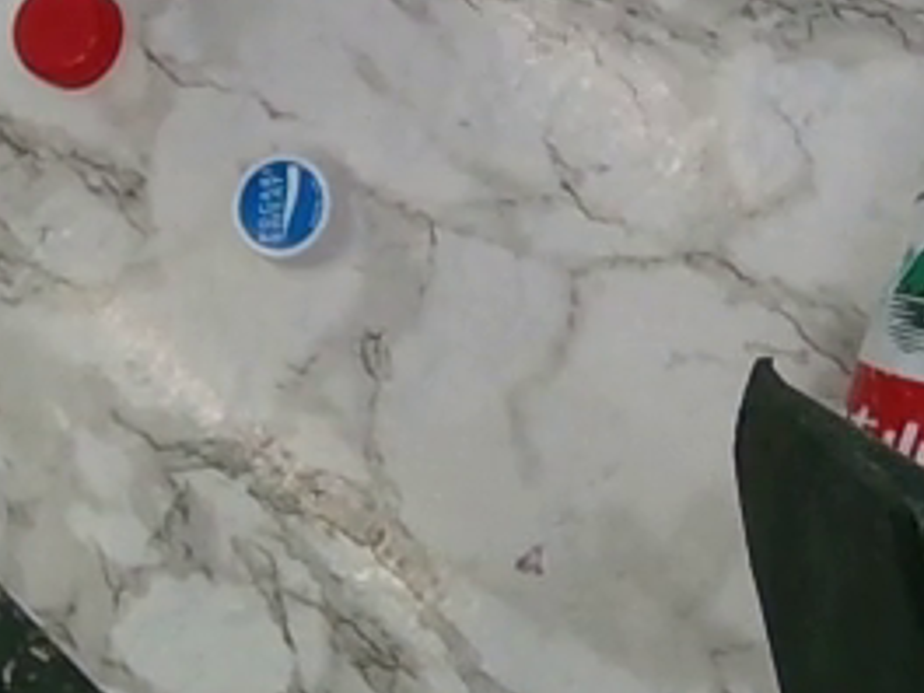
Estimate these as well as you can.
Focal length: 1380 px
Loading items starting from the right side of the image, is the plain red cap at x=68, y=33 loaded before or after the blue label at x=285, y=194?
After.
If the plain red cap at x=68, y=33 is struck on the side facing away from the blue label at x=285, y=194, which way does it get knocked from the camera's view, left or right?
Right.
